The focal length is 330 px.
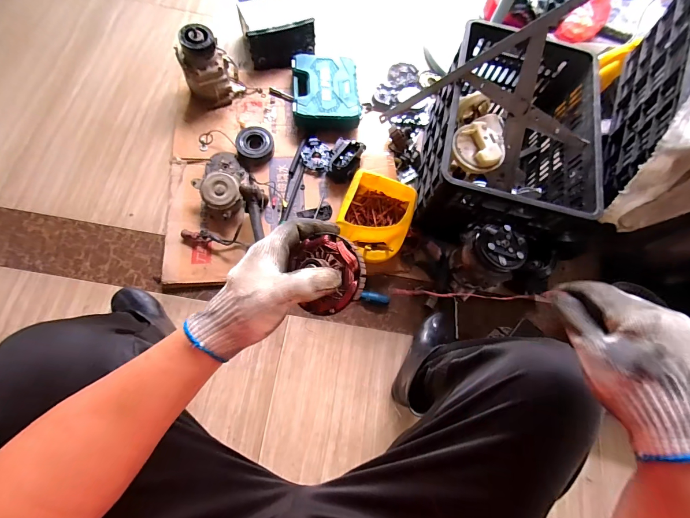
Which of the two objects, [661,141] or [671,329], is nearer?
[671,329]

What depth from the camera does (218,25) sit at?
1192 millimetres

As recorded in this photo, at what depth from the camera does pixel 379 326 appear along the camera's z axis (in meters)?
0.849

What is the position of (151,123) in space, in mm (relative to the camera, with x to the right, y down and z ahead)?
(-590, -414, 1007)

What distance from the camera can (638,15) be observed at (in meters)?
1.096

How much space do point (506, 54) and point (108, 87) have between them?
3.837 ft

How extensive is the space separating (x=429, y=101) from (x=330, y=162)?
1.347 ft

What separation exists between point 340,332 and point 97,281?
2.031 ft

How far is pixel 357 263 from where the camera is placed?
0.301 metres

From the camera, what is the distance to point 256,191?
2.735ft

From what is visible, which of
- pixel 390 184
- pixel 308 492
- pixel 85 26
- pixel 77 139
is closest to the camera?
pixel 308 492

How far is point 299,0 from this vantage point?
3.689ft

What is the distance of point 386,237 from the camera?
0.832m

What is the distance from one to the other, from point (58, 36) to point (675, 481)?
1.744 meters

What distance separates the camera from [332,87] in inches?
39.42

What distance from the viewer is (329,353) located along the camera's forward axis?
2.672ft

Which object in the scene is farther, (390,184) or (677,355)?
(390,184)

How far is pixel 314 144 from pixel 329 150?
0.159ft

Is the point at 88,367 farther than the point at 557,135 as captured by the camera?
No

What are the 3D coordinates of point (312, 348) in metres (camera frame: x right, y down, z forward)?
(-0.080, 0.220, 0.813)

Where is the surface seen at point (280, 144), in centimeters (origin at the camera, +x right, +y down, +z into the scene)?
(-19.7, -34.9, 100.9)

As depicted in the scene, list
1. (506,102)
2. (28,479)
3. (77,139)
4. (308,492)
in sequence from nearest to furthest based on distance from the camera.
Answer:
(28,479)
(308,492)
(506,102)
(77,139)

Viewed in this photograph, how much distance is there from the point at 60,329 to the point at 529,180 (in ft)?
3.594
